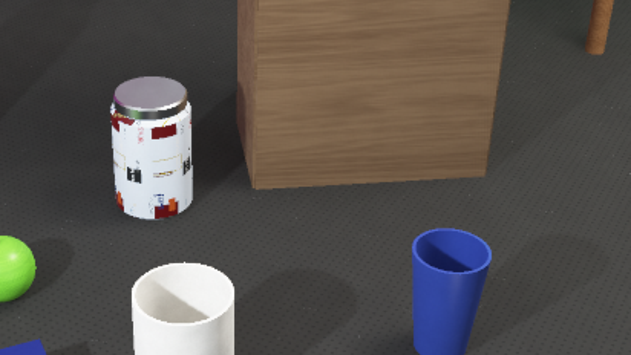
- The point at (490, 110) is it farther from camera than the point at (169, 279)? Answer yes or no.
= yes
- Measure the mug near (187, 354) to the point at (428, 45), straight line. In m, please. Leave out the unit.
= 0.49
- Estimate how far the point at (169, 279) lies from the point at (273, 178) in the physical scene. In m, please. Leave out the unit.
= 0.34
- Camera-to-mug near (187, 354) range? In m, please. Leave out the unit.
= 0.92
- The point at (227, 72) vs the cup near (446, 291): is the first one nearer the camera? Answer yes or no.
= no
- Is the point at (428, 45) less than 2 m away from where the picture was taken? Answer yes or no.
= yes
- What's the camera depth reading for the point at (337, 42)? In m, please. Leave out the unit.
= 1.21
